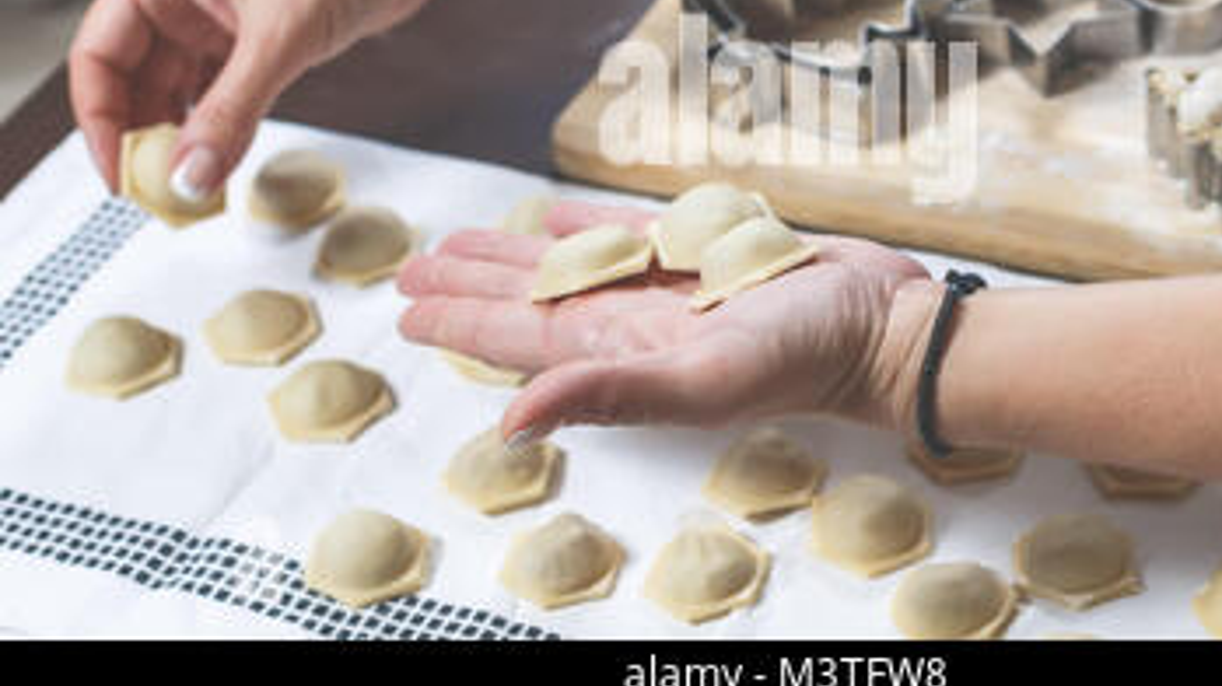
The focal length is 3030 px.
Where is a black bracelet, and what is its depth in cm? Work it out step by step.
Location: (936, 362)
Endpoints: (926, 449), (957, 271)
Span in pixels = √((957 - 926)² + (449 - 271)²) = 181 px
Physical span ≈ 5.2 cm
Depth = focal length · physical span / span in pixels = 3030 · 5.2 / 181 = 87.0 cm
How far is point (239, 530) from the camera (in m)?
0.89
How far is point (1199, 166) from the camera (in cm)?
94.3
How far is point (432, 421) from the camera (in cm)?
91.8
